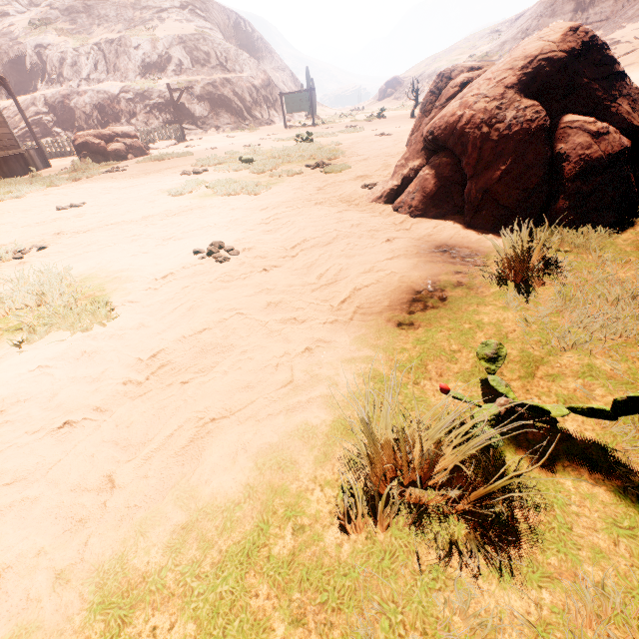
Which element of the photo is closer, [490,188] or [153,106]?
[490,188]

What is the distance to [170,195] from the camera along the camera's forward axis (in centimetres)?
707

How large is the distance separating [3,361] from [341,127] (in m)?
20.1

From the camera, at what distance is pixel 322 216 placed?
4574mm

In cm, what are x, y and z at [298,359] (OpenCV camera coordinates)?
(-13, 25, 201)

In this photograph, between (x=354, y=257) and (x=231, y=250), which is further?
(x=231, y=250)

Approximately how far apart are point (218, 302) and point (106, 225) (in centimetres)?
410

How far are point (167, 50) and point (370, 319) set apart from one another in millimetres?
32674

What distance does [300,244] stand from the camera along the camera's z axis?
3.72 m

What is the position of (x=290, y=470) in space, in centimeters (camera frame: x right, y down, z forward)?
(-13, 67, 141)

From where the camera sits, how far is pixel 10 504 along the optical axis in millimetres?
1419

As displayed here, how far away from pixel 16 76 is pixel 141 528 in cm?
3886

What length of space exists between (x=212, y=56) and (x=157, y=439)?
110 feet

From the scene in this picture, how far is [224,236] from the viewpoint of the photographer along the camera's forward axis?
14.0ft

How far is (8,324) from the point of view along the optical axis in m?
2.85

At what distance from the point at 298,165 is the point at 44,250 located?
20.9 ft

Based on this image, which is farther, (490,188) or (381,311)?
(490,188)

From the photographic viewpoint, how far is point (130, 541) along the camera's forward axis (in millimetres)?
1231

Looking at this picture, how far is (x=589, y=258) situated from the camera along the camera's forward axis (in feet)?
9.02

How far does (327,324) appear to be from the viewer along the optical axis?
91.3 inches

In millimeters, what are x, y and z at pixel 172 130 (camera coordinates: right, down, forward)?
(-10105, -12982, 21922)

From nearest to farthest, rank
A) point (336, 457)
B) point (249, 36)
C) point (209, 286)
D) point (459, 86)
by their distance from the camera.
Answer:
point (336, 457) → point (209, 286) → point (459, 86) → point (249, 36)

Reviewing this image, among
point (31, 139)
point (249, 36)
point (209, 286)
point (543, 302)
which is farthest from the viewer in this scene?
point (249, 36)
